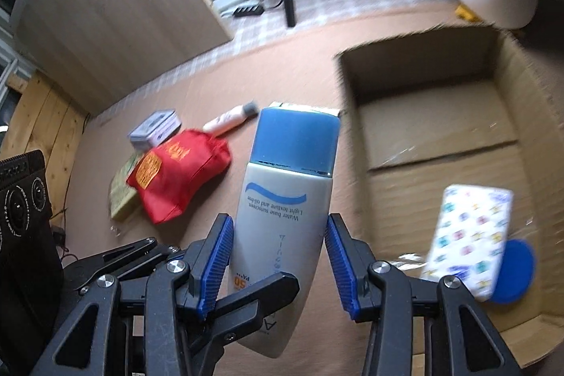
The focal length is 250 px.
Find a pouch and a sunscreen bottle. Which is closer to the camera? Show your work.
Pouch: at (179, 175), depth ≈ 24.7 cm
Sunscreen bottle: at (282, 219), depth ≈ 10.6 cm
Compare the depths: 10.6 < 24.7
Closer to the camera: sunscreen bottle
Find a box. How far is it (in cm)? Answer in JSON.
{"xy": [456, 135], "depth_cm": 17.7}
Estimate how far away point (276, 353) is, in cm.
11.1
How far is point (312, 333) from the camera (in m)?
0.175
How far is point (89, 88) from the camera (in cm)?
51.5
